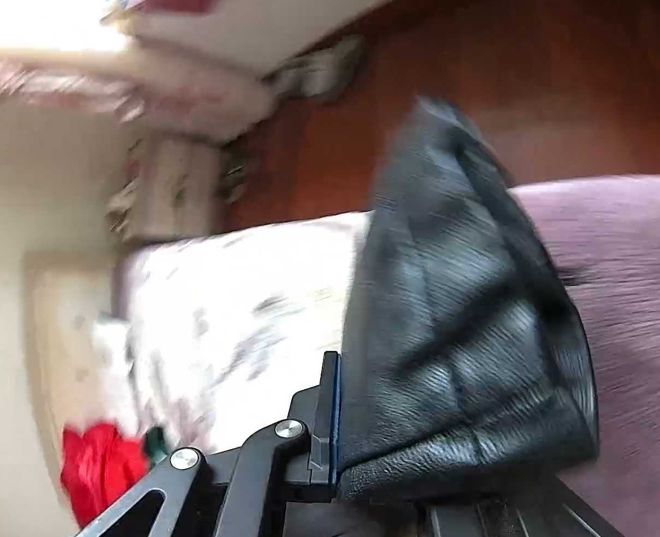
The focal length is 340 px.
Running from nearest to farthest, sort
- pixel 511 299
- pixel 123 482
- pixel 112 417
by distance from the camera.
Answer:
1. pixel 511 299
2. pixel 123 482
3. pixel 112 417

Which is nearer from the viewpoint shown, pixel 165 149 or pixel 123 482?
pixel 123 482

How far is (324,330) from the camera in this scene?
0.32 meters

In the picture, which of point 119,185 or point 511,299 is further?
point 119,185

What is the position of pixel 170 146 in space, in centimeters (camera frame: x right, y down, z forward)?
(-83.5, -63.4, 154.0)

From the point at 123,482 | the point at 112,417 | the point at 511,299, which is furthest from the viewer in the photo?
the point at 112,417

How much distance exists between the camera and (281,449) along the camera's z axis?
68mm

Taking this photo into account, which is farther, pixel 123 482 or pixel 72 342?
pixel 72 342

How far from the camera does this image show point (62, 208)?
1.47 m

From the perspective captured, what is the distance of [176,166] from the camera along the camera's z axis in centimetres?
156.4

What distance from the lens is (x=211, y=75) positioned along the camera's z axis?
121.8 centimetres

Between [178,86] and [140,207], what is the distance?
620mm

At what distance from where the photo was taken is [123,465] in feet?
3.28

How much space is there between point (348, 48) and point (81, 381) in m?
2.06

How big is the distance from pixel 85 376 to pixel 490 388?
204.8 cm

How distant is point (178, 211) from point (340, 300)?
5.010ft

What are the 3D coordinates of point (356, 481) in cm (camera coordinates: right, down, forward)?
(0.5, 4.4, 6.0)

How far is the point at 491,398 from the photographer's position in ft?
0.18

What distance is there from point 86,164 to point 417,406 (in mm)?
2191

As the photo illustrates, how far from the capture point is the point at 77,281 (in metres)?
1.49

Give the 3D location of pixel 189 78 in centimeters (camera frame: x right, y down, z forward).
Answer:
(-59.5, -79.1, 116.2)

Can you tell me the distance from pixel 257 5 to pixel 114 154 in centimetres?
134.9

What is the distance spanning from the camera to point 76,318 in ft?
4.79
